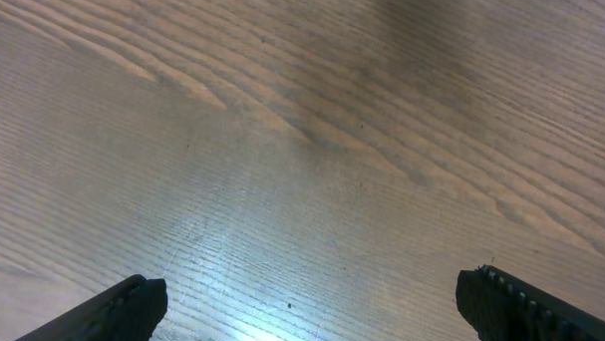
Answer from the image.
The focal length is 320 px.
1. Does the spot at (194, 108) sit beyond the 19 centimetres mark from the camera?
yes
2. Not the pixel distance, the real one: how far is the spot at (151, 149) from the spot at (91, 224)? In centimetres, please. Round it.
8 centimetres
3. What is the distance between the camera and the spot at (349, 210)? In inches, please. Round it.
11 inches
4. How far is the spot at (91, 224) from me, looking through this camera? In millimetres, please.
266 millimetres
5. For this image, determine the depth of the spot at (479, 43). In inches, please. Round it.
11 inches
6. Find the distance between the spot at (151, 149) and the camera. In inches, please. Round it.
10 inches
